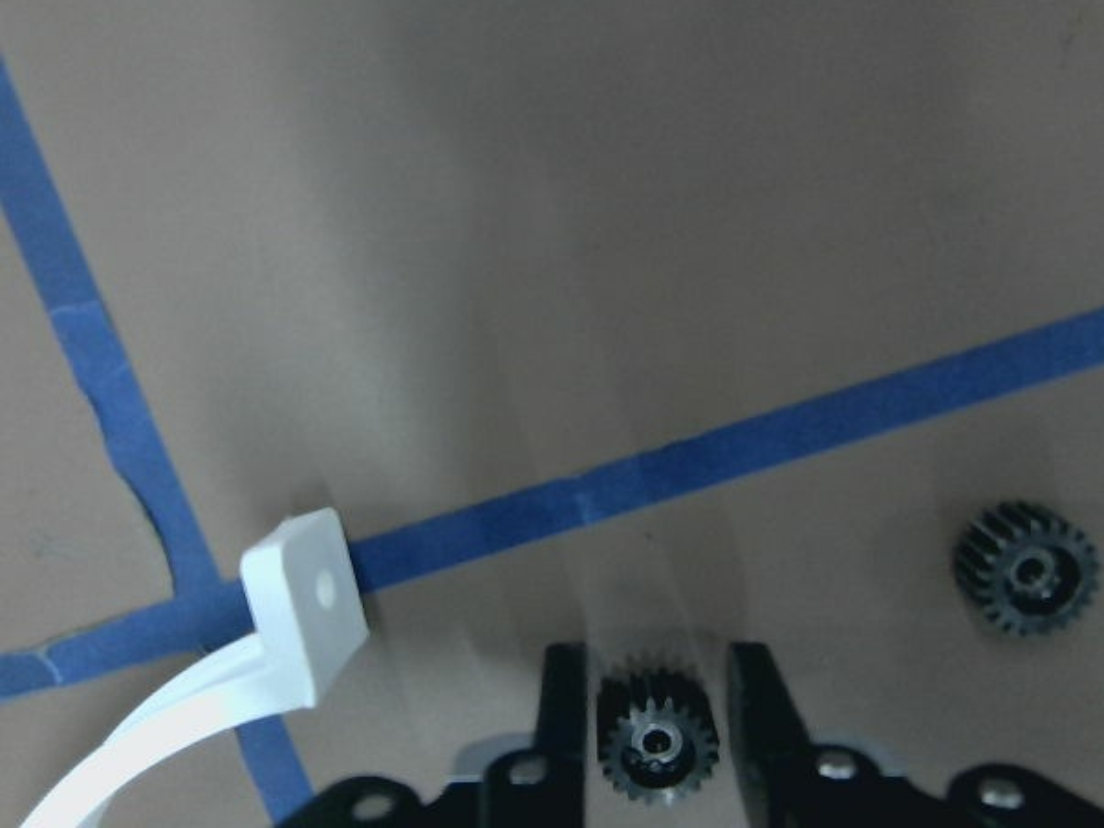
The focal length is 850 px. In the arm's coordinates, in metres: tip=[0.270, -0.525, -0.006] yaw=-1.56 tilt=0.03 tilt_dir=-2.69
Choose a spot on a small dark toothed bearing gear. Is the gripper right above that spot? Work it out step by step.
Small dark toothed bearing gear: at (1028, 566)
Spot straight below the gripper: (656, 696)
Error right in the picture ≈ 0.066 m
Error up in the picture ≈ 0.026 m
Picture right, in the arm's axes = (cos(yaw), sin(yaw)) = (cos(-1.56), sin(-1.56)) = (0.011, -1.000)
Picture up, in the arm's axes = (-sin(yaw), cos(yaw)) = (1.000, 0.011)
Move = error right × picture right + error up × picture up = 0.066 × (0.011, -1.000) + 0.026 × (1.000, 0.011) = (0.027, -0.066) m
New position = tip + move = (0.270, -0.525) + (0.027, -0.066) = (0.297, -0.591) m
Length of the move = √(0.027² + (-0.066)²) = 0.071 m
Lined up (within 0.02 m)? 0.071 ≥ 0.02, so no
